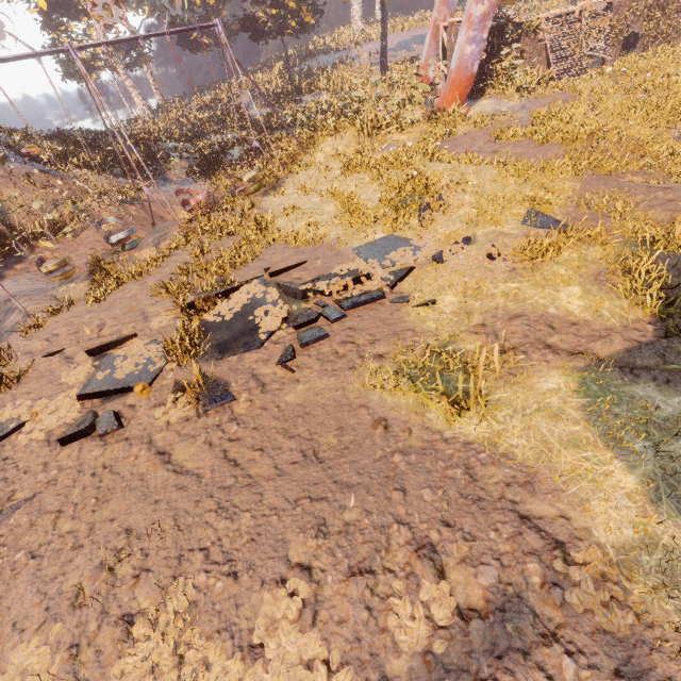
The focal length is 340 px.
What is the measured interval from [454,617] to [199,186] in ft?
79.3

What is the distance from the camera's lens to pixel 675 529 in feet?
11.6

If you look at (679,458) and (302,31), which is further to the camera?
(302,31)

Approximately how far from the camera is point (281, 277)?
9.65 meters

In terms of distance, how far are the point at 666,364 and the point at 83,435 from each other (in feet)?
32.2

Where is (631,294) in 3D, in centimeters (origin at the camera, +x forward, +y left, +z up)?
(615, -525, 84)

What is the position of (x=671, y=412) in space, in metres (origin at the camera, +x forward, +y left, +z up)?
(4.39, -4.27, -0.93)

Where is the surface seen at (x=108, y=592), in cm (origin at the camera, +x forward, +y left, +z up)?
(404, 276, -299)

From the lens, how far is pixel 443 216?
33.2 feet

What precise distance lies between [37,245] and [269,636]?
1618 cm

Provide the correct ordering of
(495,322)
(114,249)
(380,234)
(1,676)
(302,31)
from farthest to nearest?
(302,31), (114,249), (380,234), (495,322), (1,676)

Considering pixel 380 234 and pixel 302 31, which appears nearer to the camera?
pixel 380 234

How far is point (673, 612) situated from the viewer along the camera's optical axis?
307cm

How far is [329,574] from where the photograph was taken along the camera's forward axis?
3734 mm

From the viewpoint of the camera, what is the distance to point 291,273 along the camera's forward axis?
31.7ft

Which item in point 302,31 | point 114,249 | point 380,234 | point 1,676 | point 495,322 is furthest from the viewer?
point 302,31

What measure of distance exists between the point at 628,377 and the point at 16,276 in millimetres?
20520

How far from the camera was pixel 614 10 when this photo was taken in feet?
63.5

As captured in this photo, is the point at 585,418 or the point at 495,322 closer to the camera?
the point at 585,418

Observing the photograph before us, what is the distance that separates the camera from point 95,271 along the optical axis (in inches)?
528

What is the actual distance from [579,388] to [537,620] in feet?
10.1

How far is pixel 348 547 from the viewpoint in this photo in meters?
3.90

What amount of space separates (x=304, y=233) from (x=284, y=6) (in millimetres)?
34450
